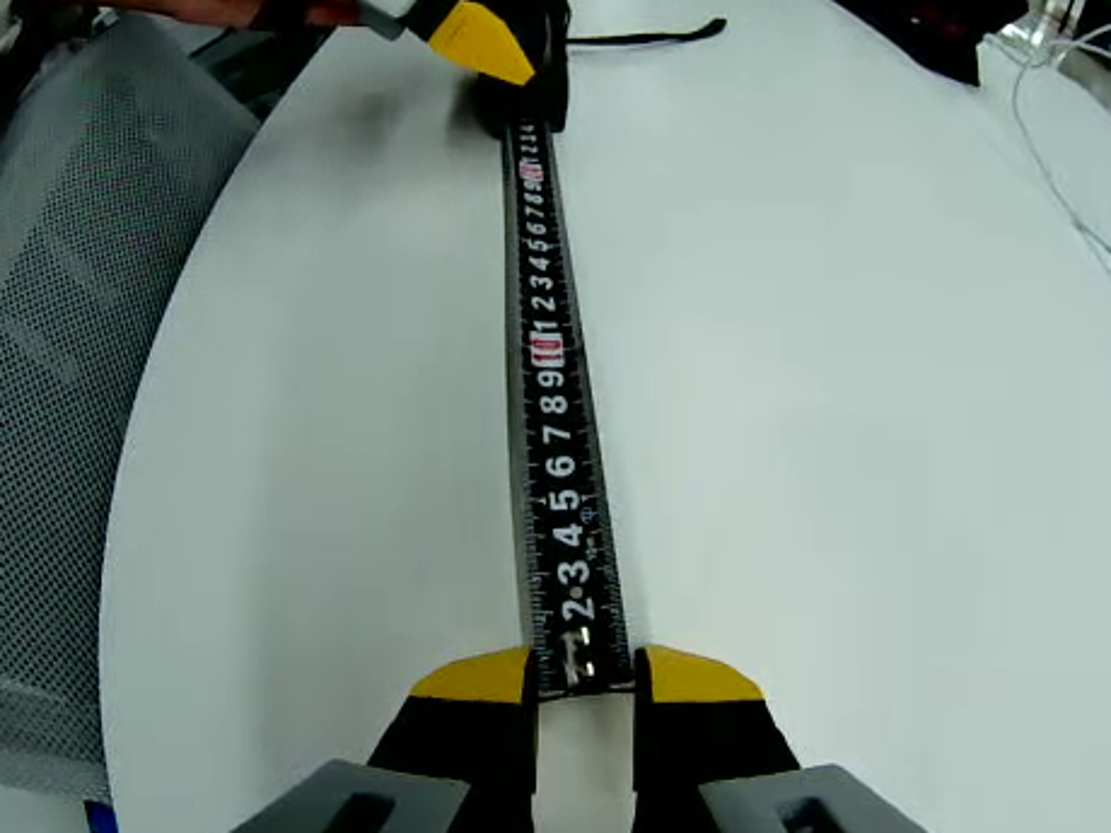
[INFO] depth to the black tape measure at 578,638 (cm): 11.0
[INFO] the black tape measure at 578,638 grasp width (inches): 0.9
